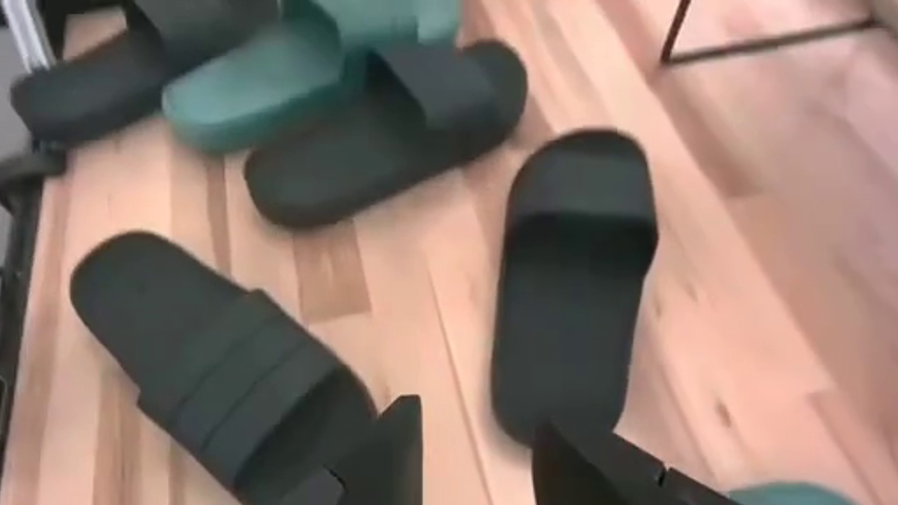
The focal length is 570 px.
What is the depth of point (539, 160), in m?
0.379
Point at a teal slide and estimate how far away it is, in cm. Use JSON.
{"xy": [258, 90], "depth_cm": 44.8}
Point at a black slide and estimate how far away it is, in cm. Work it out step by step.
Location: (583, 230)
Endpoints: (501, 279), (638, 295)
Span in the image = √((638 - 501)² + (295 - 279)²) = 138 px
Actual span ≈ 8.2 cm
Depth = focal length × actual span / span in the image = 570 × 8.2 / 138 = 33.9 cm
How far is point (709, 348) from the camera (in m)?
0.353
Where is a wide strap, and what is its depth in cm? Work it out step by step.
Location: (446, 85)
Endpoints: (390, 44), (483, 121)
Span in the image = √((483 - 390)² + (121 - 44)²) = 121 px
Actual span ≈ 8.9 cm
Depth = focal length × actual span / span in the image = 570 × 8.9 / 121 = 41.9 cm
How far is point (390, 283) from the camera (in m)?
0.388
